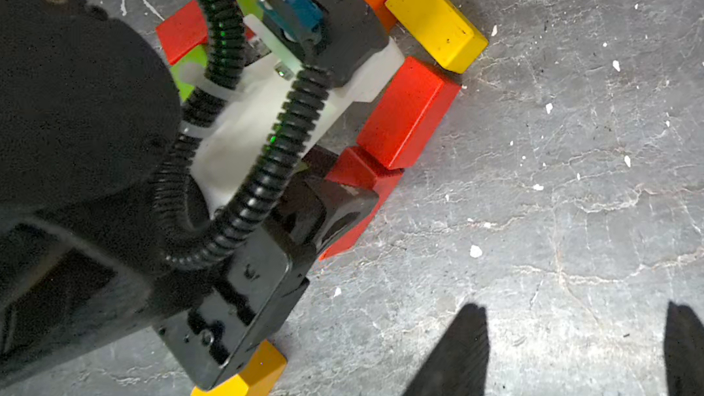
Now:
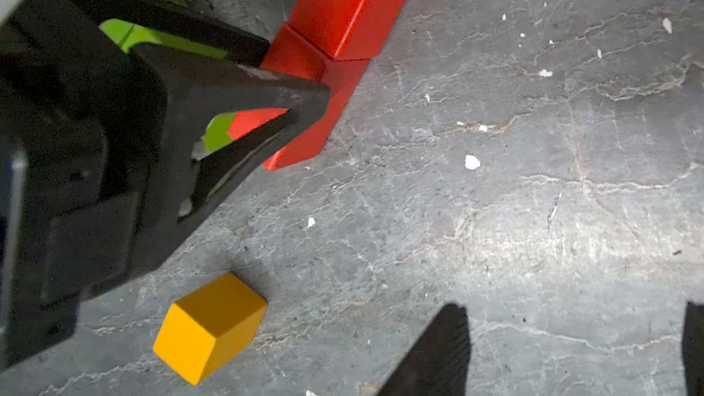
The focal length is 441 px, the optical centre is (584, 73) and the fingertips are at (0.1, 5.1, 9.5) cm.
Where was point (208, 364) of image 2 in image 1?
out of view
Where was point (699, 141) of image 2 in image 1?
[646, 248]
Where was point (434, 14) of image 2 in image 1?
[460, 135]
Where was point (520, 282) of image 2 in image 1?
[503, 354]
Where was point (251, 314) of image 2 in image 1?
[275, 369]
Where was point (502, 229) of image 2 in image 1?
[494, 307]
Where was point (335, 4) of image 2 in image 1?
[392, 130]
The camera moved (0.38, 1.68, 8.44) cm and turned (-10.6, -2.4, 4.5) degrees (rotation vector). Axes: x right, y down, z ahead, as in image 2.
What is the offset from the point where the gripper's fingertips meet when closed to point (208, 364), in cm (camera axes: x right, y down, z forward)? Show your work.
Match in image 1: out of view, so can't triangulate
Estimated depth ≈ 21.8 cm
Right of the camera ≈ -18.6 cm
Down from the camera ≈ 13.5 cm
From the fingertips = (right, down, depth) - fingertips = (-18.6, 13.5, 21.8) - (0.1, 5.1, 9.5) = (-18.7, 8.4, 12.3) cm
If I closed now, would that point be between the fingertips? no
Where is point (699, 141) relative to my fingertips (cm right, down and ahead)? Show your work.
Match in image 1: (646, 248)
Lens distortion: small
With the camera's turn undone = (646, 248) rotated by (10.6, 2.4, -4.5) degrees = (671, 154)
Disparity in x = 671 - 699 = -28 px
Pixels from centre = 671 - 584 = 87 px
Depth = (focal length · move right - pixels from centre · move ahead) / disparity = (441 · 0.38 - 87 · 8.44) / (-28) = (167.58 - 734.28) / (-28) = -566.7 / (-28) = 20.2 cm
Right of the camera ≈ 5.3 cm
Down from the camera ≈ 2.9 cm
From the fingertips = (right, down, depth) - fingertips = (5.3, 2.9, 20.2) - (0.1, 5.1, 9.5) = (5.2, -2.2, 10.7) cm
If I closed now, would that point be between the fingertips? no
